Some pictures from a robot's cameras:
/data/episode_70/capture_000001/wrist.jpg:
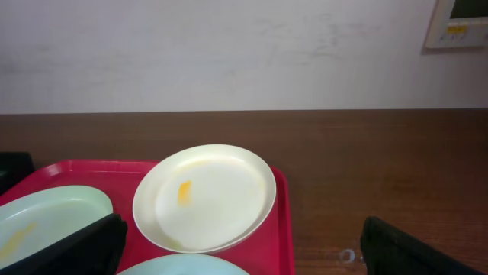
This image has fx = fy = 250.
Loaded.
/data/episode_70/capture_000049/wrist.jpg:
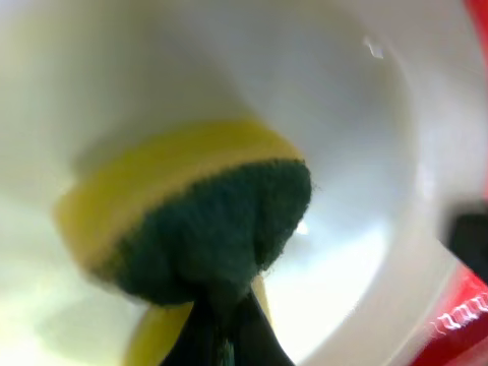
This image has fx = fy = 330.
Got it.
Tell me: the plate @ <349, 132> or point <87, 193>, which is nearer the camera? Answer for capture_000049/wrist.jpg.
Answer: point <87, 193>
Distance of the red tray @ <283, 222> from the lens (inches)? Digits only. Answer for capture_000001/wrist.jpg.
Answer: 11.5
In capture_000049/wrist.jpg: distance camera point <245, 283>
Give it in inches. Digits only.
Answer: 3.4
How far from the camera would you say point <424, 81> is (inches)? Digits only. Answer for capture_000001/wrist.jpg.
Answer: 22.1
